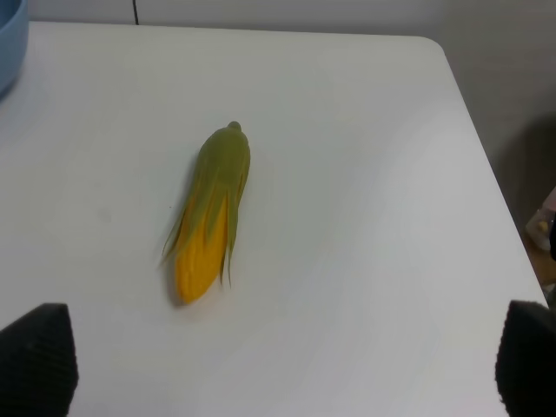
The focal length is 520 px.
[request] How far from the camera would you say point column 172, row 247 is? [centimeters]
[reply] 44.9
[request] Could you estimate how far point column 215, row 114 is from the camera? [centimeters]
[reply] 56.6
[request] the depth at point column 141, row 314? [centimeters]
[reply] 40.8
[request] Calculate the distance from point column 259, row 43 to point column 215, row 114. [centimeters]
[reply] 14.9
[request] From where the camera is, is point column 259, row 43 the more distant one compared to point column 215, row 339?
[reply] Yes.
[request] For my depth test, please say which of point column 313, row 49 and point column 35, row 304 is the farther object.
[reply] point column 313, row 49
